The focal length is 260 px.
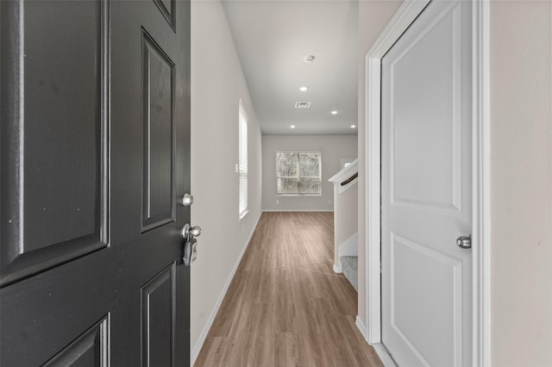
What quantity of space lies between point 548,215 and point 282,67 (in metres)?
3.55

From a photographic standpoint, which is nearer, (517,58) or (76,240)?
(76,240)

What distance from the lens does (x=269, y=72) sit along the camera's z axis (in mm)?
3871

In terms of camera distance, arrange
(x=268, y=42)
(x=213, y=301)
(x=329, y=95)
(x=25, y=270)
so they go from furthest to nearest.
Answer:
(x=329, y=95) → (x=268, y=42) → (x=213, y=301) → (x=25, y=270)

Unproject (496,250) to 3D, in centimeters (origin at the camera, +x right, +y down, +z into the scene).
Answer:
(71, 22, 83)

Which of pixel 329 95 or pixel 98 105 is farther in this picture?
pixel 329 95

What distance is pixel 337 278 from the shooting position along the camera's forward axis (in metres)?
2.82

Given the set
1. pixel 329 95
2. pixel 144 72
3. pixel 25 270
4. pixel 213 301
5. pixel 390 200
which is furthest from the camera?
pixel 329 95

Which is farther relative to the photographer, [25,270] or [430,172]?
[430,172]

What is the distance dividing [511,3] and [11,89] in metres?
1.21

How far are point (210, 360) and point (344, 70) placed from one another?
383cm

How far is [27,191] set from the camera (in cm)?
37

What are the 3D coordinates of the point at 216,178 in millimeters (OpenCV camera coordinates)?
(-496, -39, 2125)

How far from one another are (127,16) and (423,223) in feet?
4.48

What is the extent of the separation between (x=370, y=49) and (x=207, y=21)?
1.18 m

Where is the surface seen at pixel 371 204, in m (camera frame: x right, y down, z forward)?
(0.63, 0.14, 1.69)

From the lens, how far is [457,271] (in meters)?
1.03

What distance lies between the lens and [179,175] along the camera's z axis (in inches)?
34.9

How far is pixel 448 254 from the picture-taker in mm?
1082

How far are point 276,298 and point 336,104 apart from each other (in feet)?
14.7

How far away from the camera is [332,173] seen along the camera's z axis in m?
9.16

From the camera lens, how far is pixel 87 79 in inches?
18.6

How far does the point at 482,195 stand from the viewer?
2.83ft
